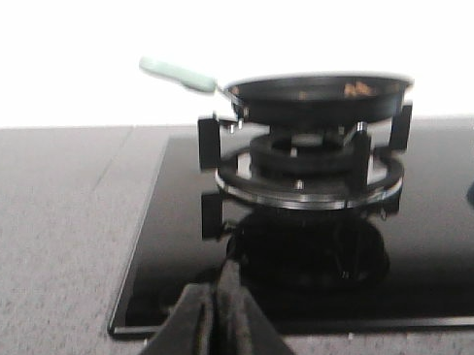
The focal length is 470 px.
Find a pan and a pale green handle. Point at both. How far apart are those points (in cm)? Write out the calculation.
Pan: at (338, 106), depth ≈ 35.8 cm
Pale green handle: at (202, 82), depth ≈ 38.1 cm
Gap in the image plane ≈ 10.6 cm
Depth gap = 38.1 - 35.8 = 2.3 cm
Total distance = √(gap in the image plane² + depth gap²) = √(10.6² + 2.3²) = 10.8 cm
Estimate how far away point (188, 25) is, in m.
0.67
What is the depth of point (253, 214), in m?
0.39
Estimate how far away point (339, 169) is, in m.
0.41
